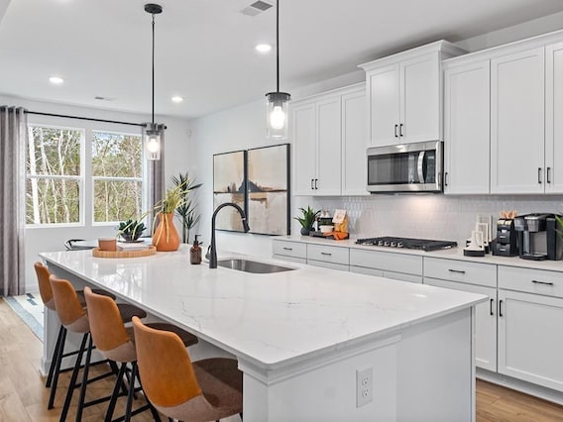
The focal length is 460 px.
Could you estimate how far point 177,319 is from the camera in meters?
1.65

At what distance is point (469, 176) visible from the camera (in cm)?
357

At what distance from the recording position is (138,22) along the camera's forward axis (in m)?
3.49

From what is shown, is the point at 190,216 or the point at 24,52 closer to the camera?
the point at 24,52

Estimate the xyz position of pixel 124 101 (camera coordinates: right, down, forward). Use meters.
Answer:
(-2.12, -1.48, 6.20)

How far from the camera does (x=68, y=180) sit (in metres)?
6.61

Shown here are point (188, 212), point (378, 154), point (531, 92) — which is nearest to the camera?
point (531, 92)

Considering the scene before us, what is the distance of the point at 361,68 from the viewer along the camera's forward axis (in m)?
4.70

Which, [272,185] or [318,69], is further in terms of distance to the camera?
[272,185]

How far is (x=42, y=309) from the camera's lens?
5.32 m

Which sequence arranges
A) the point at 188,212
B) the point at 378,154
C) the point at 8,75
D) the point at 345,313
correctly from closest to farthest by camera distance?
1. the point at 345,313
2. the point at 378,154
3. the point at 8,75
4. the point at 188,212

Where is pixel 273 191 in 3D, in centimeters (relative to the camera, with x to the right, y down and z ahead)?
(-11, -25, 591)

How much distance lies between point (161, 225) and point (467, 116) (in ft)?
8.28

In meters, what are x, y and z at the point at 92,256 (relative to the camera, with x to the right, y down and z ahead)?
(-1.37, 0.33, 3.34)

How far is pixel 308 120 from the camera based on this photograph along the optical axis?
4988 mm

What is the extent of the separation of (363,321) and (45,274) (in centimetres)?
221

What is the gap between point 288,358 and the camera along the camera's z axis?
126 cm

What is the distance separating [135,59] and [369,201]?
8.87ft

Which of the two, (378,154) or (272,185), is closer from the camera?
(378,154)

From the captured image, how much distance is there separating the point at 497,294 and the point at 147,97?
4769mm

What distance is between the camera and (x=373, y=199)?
4.75m

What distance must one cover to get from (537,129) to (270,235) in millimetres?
3484

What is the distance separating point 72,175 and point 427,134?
5085 mm
